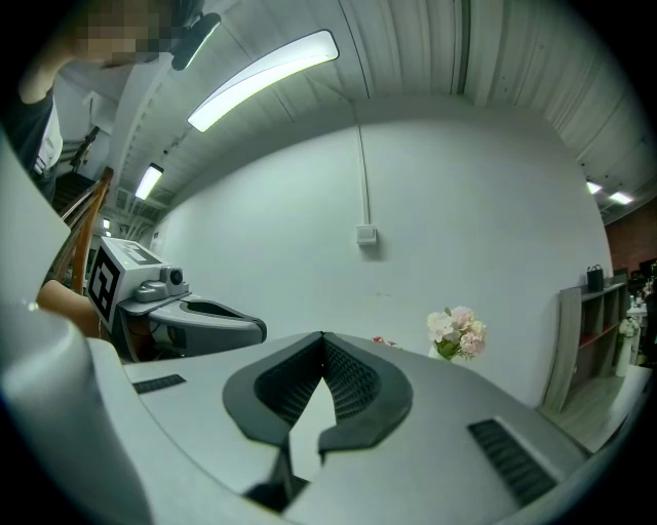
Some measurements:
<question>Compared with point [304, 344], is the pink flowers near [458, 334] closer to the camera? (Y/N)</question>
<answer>N.</answer>
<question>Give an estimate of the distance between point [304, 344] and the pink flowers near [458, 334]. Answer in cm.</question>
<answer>30.9</answer>
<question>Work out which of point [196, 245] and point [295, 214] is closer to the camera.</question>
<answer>point [295, 214]</answer>
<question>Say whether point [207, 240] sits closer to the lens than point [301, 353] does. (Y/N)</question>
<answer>N.</answer>
